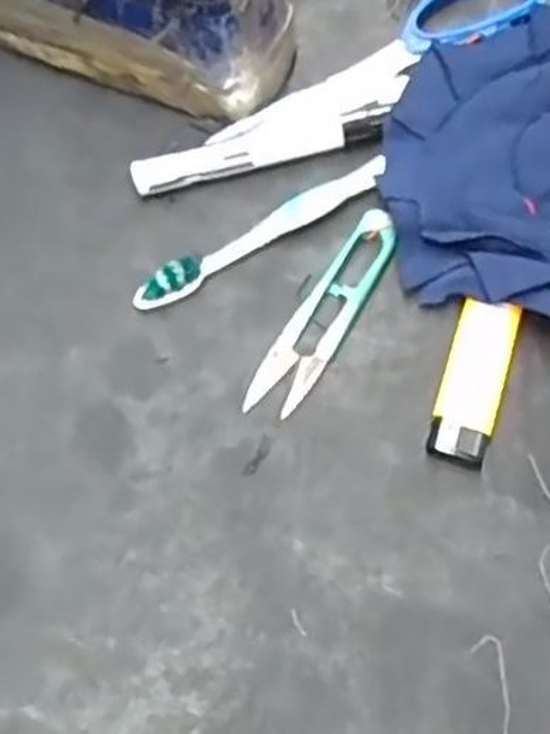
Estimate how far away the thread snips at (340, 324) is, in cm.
37.5
